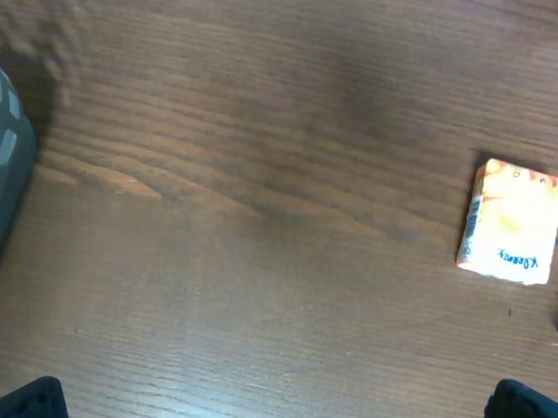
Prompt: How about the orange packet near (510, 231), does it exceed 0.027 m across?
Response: yep

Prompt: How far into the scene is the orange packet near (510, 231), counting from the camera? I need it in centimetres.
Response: 29.1 cm

